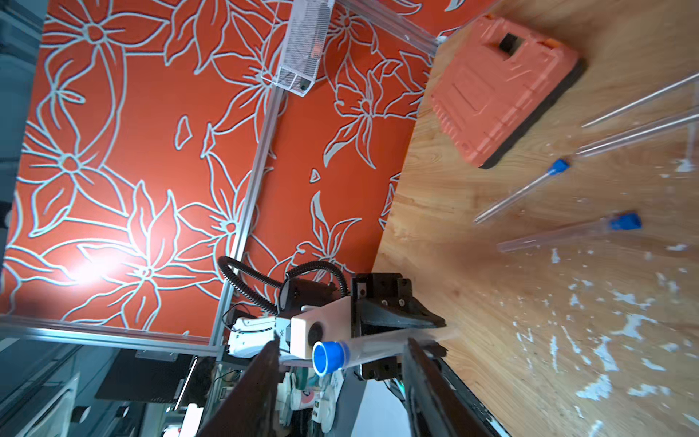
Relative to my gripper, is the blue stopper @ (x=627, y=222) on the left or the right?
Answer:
Right, no doubt.
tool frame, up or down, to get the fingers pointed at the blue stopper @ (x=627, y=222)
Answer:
Move the gripper down.
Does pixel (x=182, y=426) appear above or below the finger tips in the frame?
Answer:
In the frame, pixel (x=182, y=426) is below the finger tips.
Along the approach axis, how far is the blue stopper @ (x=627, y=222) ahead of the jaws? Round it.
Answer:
Around 17 cm forward.
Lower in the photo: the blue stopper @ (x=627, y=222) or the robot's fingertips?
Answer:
The robot's fingertips are lower in the photo.
